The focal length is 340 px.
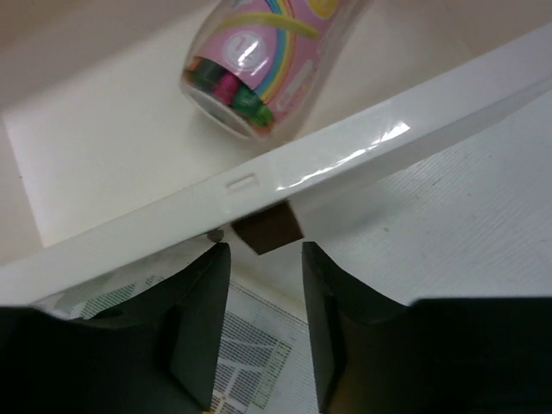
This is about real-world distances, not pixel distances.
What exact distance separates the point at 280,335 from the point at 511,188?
0.771 feet

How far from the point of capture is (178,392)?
0.08 meters

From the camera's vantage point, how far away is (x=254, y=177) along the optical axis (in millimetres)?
91

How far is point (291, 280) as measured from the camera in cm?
29.9

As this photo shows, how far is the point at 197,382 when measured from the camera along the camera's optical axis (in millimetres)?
91

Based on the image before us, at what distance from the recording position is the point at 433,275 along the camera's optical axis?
0.935ft

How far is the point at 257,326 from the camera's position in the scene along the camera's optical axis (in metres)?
0.29

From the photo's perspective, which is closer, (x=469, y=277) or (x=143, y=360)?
(x=143, y=360)

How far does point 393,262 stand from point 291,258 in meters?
0.09

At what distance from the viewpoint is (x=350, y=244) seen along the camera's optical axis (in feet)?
0.97

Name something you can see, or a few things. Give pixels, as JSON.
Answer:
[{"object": "drawer", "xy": [345, 164]}, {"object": "tube", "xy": [259, 69]}]

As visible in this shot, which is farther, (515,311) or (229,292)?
(229,292)

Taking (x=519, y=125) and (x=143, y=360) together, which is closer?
(x=143, y=360)

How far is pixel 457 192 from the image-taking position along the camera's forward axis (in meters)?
0.29

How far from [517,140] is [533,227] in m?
0.08

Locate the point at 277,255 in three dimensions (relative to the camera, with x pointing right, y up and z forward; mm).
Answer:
(-1, -40, 303)

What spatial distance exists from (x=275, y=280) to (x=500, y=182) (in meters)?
0.21

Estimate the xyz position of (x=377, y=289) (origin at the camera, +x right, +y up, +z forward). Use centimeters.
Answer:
(8.5, -6.7, 28.9)
